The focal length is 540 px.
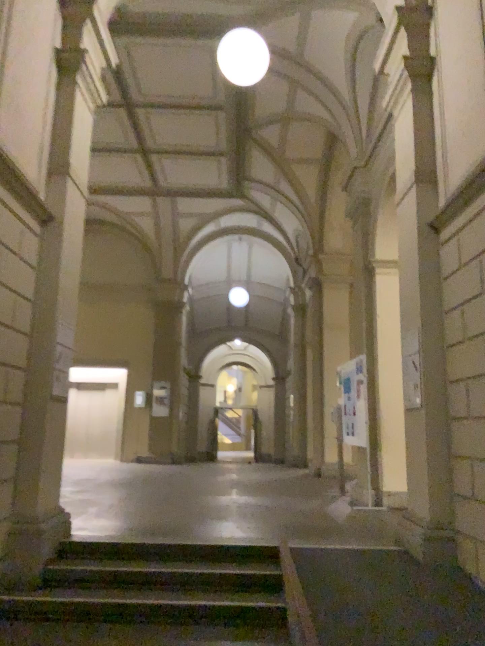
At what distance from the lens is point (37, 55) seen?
4.36m

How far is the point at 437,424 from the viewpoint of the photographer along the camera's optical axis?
4352mm

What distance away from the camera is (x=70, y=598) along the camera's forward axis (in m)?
3.80

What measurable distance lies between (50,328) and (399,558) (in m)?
3.25

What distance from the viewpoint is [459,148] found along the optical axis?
4.30m

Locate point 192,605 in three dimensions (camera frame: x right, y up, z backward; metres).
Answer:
(-0.35, -2.05, -3.82)

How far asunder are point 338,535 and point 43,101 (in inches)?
174

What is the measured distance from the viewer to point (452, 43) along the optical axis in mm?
4219

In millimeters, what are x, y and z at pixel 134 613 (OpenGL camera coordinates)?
(-750, -2074, -3764)

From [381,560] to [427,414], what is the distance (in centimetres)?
120

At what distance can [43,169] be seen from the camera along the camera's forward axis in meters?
4.66

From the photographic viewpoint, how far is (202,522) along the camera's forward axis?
493 centimetres

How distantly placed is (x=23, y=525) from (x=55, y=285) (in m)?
1.90

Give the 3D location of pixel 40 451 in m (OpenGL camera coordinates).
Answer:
(-1.59, -1.08, -4.28)

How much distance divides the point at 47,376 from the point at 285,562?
92.1 inches

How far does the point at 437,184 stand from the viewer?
4.52 meters

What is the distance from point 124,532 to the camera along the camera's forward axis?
15.3 ft

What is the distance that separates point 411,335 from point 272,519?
2.09 m
